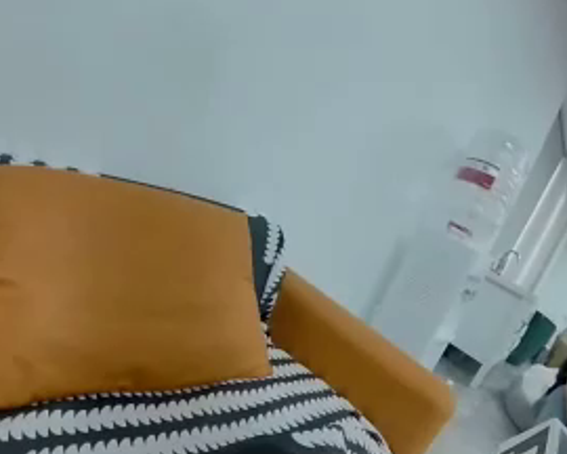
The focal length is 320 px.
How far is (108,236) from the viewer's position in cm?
53.9

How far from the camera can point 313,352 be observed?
731 millimetres

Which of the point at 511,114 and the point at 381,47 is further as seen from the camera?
the point at 511,114

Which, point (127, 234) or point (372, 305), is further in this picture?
point (372, 305)

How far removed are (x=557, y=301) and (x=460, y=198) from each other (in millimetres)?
5207

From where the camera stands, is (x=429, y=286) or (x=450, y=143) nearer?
(x=429, y=286)

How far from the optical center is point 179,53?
69.6 centimetres

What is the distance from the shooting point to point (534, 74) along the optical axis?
1527mm

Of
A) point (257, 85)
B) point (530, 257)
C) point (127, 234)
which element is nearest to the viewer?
point (127, 234)

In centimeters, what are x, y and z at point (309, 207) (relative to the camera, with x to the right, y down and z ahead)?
(8.0, -6.4, 102.7)

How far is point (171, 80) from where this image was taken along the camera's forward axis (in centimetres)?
70.8

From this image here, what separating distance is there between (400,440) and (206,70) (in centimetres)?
90.0

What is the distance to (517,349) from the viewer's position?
2.516 metres

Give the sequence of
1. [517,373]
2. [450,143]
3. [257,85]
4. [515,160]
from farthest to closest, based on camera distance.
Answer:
1. [517,373]
2. [450,143]
3. [515,160]
4. [257,85]

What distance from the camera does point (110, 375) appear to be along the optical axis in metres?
0.445

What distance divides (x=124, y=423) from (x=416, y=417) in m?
0.508

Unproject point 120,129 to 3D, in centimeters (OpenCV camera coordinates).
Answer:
(-34.2, -21.1, 68.6)

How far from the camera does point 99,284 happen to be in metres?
0.493

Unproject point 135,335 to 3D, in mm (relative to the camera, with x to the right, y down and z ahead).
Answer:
(-241, 158, 489)

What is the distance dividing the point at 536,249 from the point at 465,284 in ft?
11.608

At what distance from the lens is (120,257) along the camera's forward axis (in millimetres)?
534

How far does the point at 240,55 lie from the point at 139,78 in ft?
0.755

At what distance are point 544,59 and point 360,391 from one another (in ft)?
7.356
